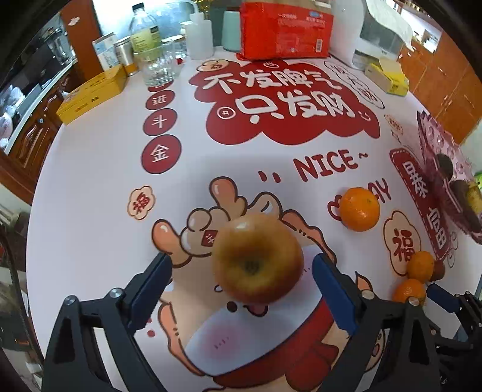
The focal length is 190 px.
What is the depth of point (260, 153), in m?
0.208
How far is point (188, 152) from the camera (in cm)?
20.9
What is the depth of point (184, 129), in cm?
22.5
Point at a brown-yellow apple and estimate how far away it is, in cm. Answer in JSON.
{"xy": [258, 261], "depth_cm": 10.8}
